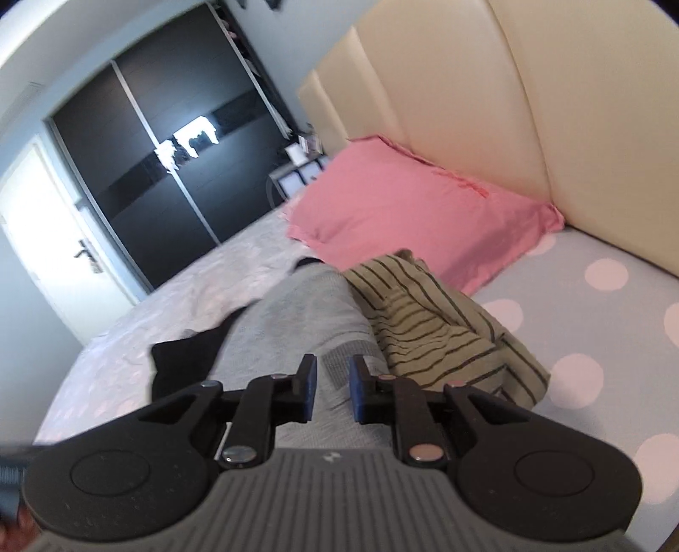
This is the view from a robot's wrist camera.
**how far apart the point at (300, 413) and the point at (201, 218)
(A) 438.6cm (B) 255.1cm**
B

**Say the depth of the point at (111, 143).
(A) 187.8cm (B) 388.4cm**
A

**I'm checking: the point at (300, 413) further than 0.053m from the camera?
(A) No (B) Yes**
B

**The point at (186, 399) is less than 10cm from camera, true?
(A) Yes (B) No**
A

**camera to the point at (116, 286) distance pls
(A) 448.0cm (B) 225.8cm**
B

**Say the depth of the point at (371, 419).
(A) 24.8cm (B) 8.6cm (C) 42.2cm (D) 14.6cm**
B

